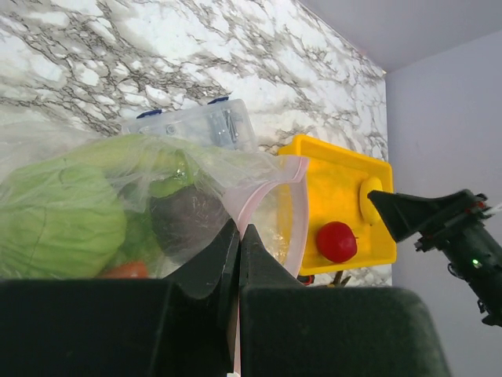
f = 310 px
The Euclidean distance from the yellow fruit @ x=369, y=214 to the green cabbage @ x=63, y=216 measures 66.9 cm.
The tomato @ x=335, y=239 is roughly 7.5 cm across.
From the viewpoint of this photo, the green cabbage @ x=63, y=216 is 21.9 cm away.
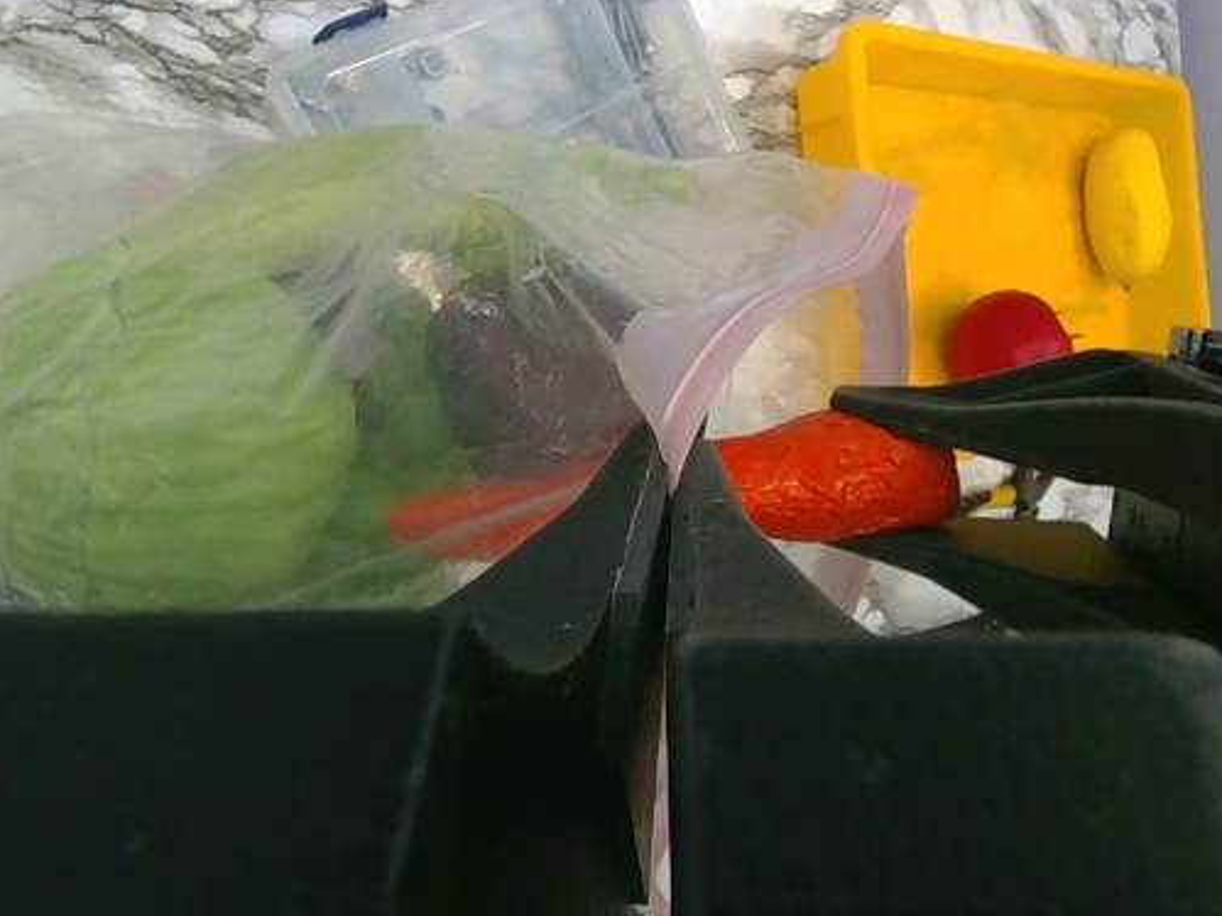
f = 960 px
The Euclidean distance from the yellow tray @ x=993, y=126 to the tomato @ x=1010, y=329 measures 17.2 cm.
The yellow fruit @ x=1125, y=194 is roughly 6.0 cm across.
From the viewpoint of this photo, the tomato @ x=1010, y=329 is 58.5 cm away.
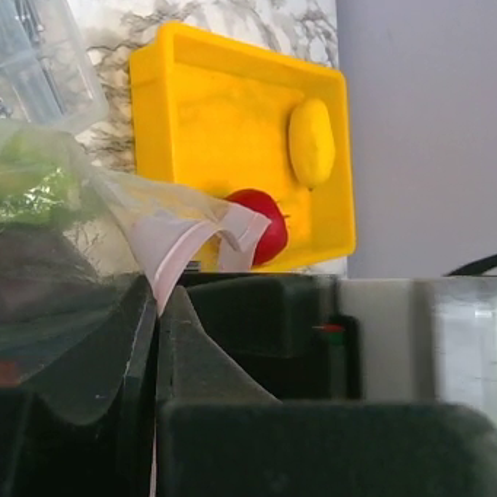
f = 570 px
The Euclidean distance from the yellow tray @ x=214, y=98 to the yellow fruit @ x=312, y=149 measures 16.7 cm.
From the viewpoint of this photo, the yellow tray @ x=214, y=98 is 64.9 cm away.
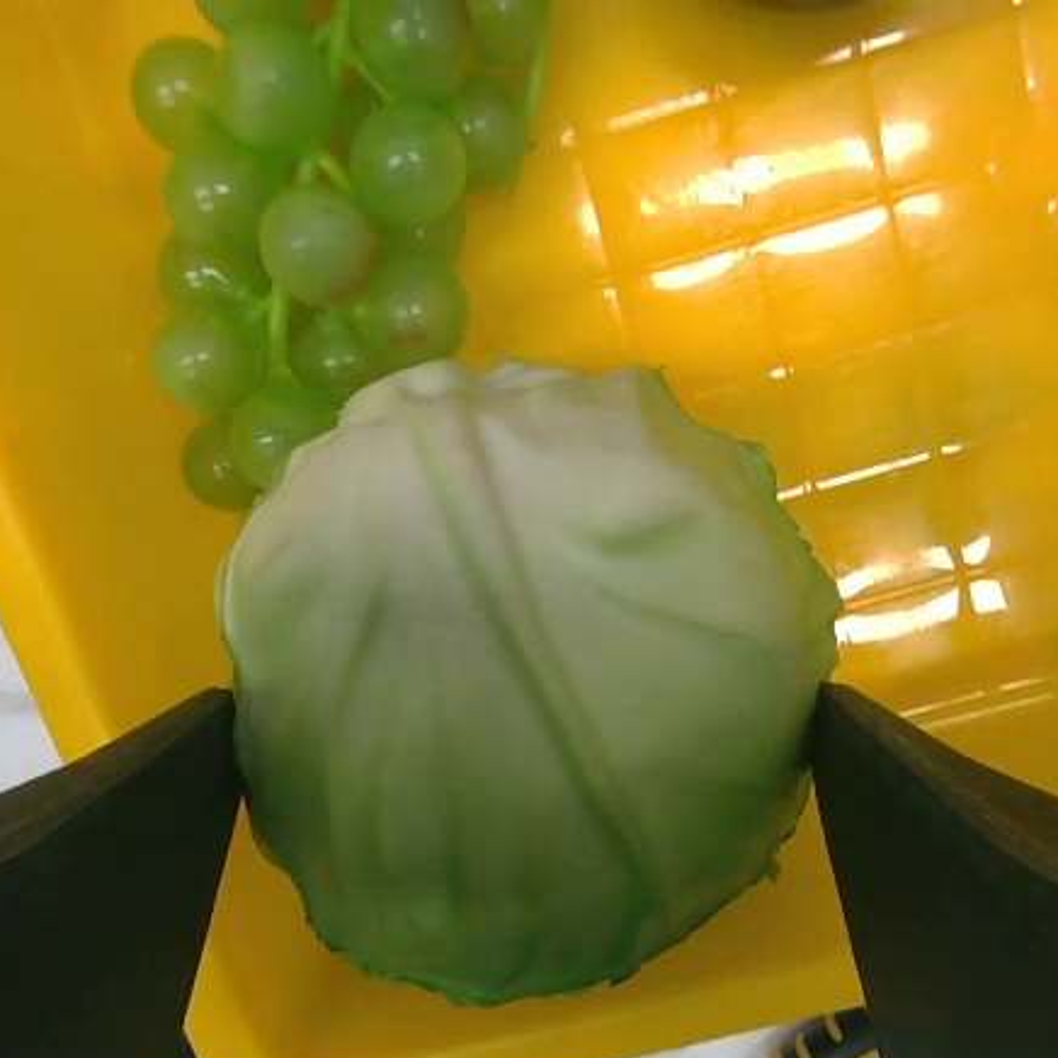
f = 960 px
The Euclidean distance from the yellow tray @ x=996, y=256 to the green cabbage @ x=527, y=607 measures 12.7 cm.
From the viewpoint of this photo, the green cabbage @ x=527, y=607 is 11.5 cm away.
